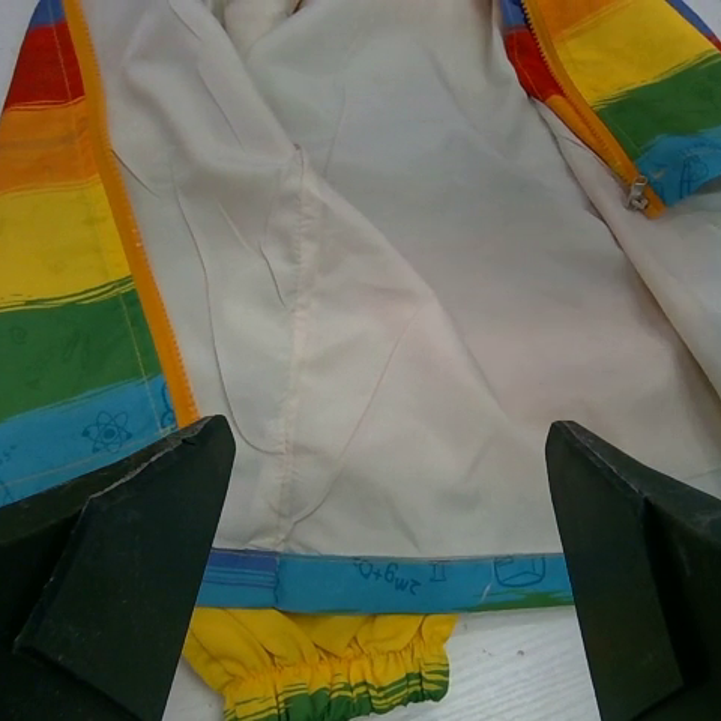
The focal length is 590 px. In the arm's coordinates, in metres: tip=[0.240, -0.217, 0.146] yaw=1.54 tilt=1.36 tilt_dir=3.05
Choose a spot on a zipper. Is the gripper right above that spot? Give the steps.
Zipper: pixel (141, 284)
Going straight down, the gripper lands at: (322, 520)
Error right in the picture: about -0.091 m
Error up in the picture: about 0.101 m
Picture right, in the arm's axes = (cos(yaw), sin(yaw)) = (cos(1.54), sin(1.54)) = (0.031, 1.000)
Picture up, in the arm's axes = (-sin(yaw), cos(yaw)) = (-1.000, 0.031)
Move = error right * picture right + error up * picture up = -0.091 * (0.031, 1.000) + 0.101 * (-1.000, 0.031) = (-0.104, -0.088) m
New position = tip + move = (0.240, -0.217) + (-0.104, -0.088) = (0.136, -0.305) m
Distance to move = sqrt((-0.104)^2 + (-0.088)^2) = 0.136 m
Lined up (within 0.02 m)? 0.136 >= 0.02, so no
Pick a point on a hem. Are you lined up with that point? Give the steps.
Hem: pixel (389, 576)
Going straight down, the gripper lands at: (322, 520)
Error right in the picture: about 0.030 m
Error up in the picture: about -0.020 m
Picture right, in the arm's axes = (cos(yaw), sin(yaw)) = (cos(1.54), sin(1.54)) = (0.031, 1.000)
Picture up, in the arm's axes = (-sin(yaw), cos(yaw)) = (-1.000, 0.031)
Move = error right * picture right + error up * picture up = 0.030 * (0.031, 1.000) + (-0.020) * (-1.000, 0.031) = (0.021, 0.029) m
New position = tip + move = (0.240, -0.217) + (0.021, 0.029) = (0.261, -0.188) m
Distance to move = sqrt(0.021^2 + 0.029^2) = 0.036 m
Lined up (within 0.02 m)? 0.036 >= 0.02, so no
